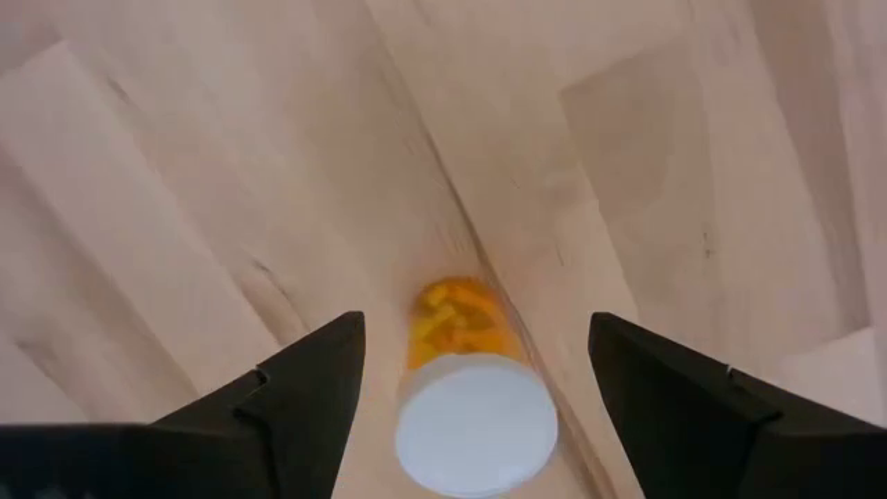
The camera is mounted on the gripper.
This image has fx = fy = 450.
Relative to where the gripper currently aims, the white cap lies zero centimetres left and three centimetres down.
